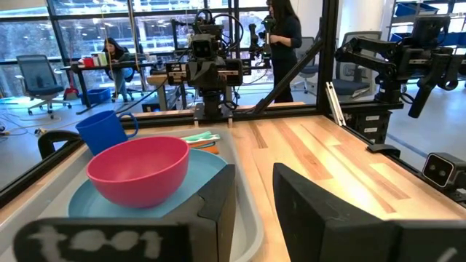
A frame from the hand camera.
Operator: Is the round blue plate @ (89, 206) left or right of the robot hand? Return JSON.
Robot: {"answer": "left"}
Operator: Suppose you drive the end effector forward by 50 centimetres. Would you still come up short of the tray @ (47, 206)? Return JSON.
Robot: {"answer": false}
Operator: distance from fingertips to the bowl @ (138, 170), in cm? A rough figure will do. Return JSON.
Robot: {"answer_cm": 36}
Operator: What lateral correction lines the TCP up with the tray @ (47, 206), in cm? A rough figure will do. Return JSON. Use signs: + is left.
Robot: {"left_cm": 32}
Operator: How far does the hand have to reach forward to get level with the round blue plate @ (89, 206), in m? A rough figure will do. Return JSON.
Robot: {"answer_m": 0.21}
